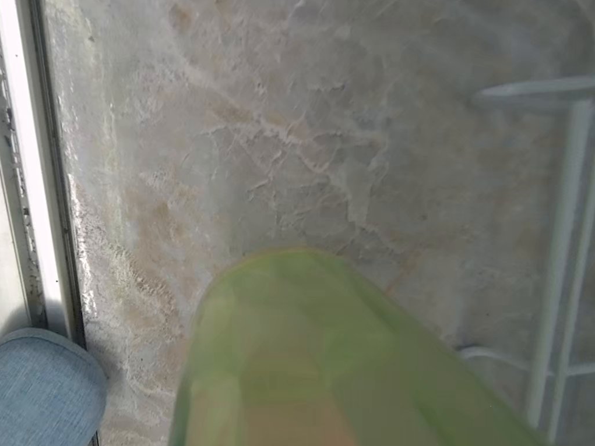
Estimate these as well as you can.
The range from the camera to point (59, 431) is 0.147 meters.
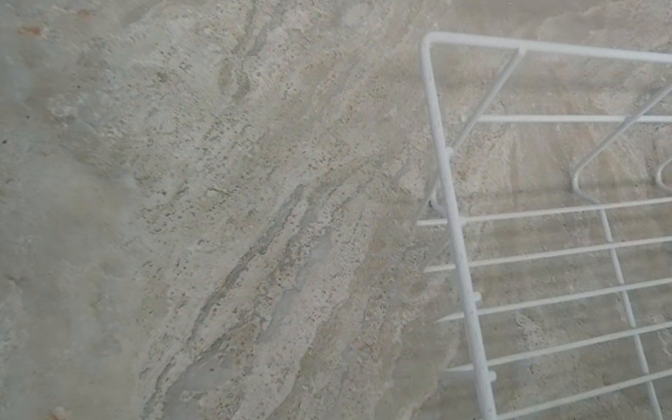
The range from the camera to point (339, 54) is 0.326 meters.
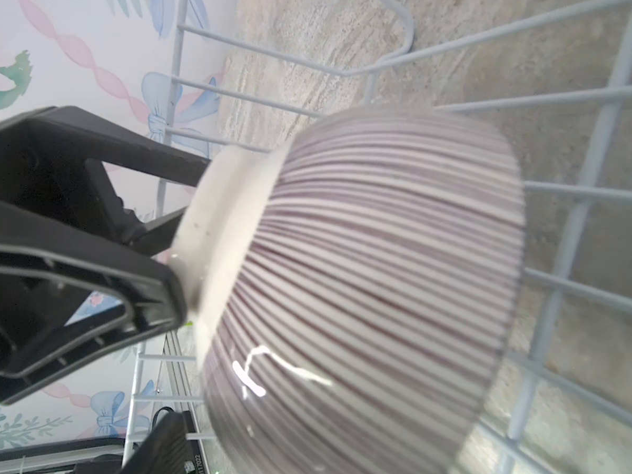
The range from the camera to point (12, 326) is 0.098 meters.
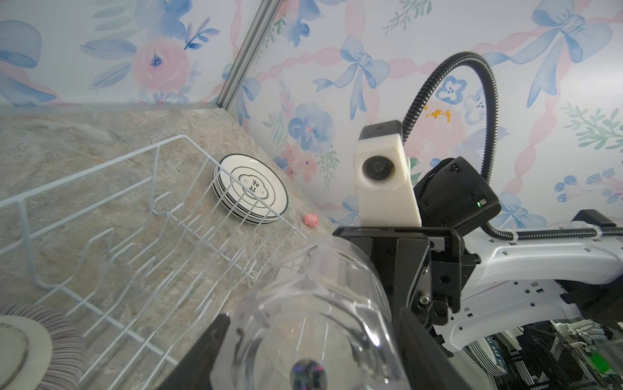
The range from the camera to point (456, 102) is 0.539 meters.
